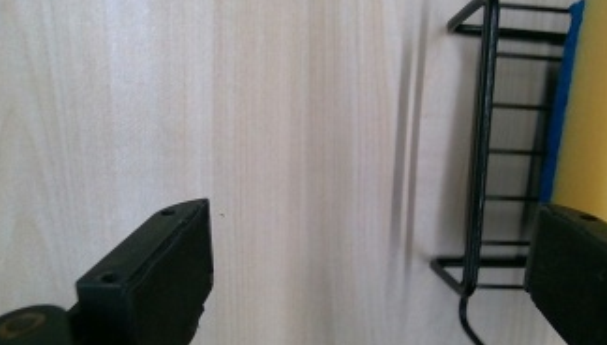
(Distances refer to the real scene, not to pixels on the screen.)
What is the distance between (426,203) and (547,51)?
0.291 feet

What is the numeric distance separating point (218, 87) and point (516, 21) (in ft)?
0.442

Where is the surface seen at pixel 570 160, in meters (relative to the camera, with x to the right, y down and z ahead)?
(0.093, -0.004, 0.136)

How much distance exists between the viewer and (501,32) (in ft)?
0.583

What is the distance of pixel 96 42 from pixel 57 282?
10.2cm

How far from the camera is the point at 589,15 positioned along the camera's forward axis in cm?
13.3

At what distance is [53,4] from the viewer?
16.9 centimetres

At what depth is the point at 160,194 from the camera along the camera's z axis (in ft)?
0.584

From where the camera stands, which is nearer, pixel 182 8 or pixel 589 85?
pixel 589 85

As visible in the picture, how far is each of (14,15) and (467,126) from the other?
192 mm

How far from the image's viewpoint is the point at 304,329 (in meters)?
0.187

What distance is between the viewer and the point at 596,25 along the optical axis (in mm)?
130

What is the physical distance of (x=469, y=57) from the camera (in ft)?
0.589

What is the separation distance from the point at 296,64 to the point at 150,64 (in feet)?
0.196

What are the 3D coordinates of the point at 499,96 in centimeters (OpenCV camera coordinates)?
(9.0, -3.5, 18.2)

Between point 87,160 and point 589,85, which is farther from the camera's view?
point 87,160

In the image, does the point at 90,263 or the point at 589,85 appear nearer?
the point at 589,85

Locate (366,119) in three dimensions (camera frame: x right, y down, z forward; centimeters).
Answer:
(2.8, -2.3, 18.0)

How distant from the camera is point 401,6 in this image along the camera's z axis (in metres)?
0.176

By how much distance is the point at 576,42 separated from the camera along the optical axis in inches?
5.45
